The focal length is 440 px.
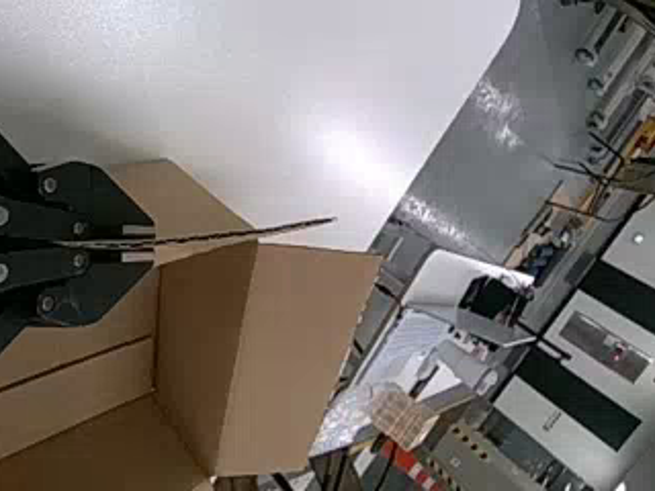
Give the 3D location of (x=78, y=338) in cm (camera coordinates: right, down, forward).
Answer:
(-18.1, 6.8, 32.2)

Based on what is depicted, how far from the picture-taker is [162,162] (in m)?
0.312

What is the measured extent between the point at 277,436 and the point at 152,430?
0.112m

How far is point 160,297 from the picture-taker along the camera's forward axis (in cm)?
35.9

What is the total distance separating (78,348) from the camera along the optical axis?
12.77 inches

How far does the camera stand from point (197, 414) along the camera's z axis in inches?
12.97

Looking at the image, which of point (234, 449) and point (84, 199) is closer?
point (84, 199)

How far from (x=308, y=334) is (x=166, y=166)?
0.496 ft

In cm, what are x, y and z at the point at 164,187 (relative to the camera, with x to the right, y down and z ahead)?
(-10.2, -3.7, 27.9)

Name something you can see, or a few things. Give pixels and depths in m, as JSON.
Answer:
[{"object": "cardboard box", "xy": [205, 346], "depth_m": 0.308}]

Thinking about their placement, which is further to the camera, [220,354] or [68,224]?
[220,354]

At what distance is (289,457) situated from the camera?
34.1 centimetres

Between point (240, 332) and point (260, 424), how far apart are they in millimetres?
88

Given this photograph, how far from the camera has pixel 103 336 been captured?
33.6cm

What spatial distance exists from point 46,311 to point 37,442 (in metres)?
0.270

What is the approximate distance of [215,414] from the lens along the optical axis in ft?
1.009

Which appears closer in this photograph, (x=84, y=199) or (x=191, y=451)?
(x=84, y=199)

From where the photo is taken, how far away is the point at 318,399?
1.065 ft
